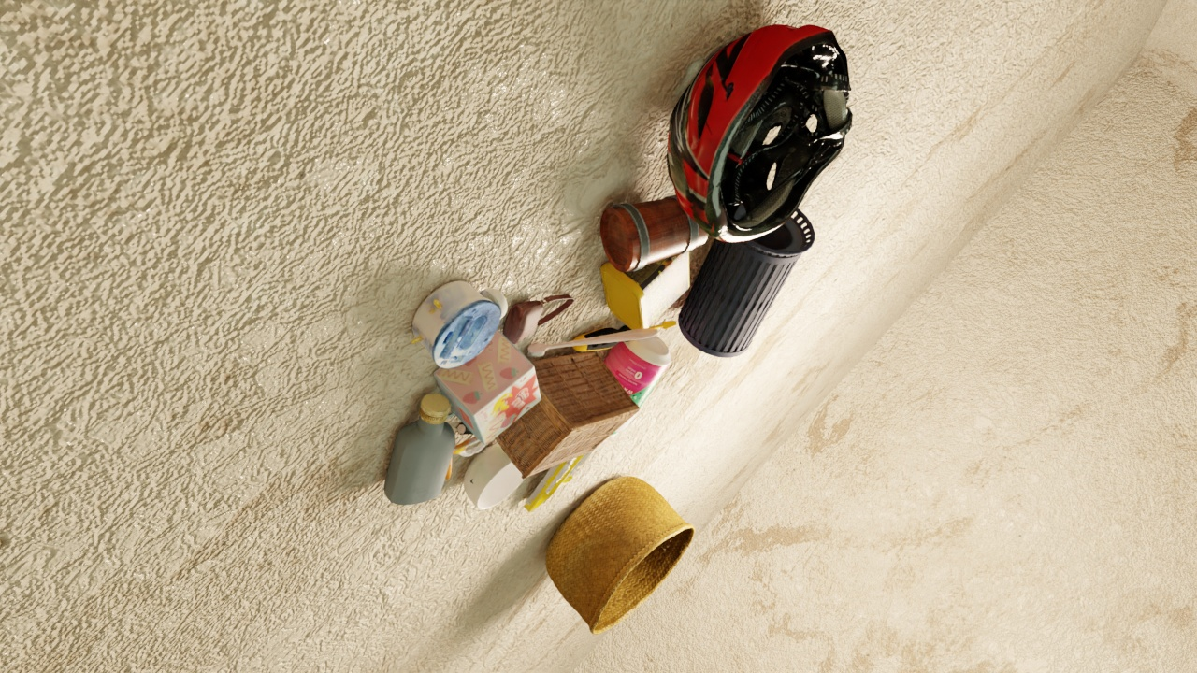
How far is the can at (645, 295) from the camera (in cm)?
116.8
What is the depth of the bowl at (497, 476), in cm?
125.3
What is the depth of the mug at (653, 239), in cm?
105.8
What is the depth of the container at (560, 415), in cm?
117.8
